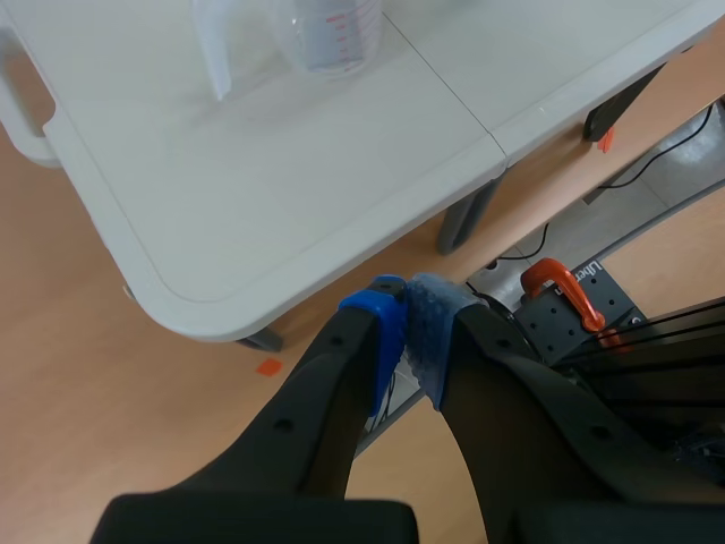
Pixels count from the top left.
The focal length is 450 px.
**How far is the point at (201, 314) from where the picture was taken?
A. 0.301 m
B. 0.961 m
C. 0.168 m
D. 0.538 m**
A

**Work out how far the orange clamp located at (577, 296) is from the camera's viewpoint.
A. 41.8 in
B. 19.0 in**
B

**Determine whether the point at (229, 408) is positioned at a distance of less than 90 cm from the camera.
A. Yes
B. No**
A

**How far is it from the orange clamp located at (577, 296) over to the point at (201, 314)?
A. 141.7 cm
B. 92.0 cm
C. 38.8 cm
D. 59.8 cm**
C

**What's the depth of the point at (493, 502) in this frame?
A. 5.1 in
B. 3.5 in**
B

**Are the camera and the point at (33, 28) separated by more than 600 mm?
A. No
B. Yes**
A

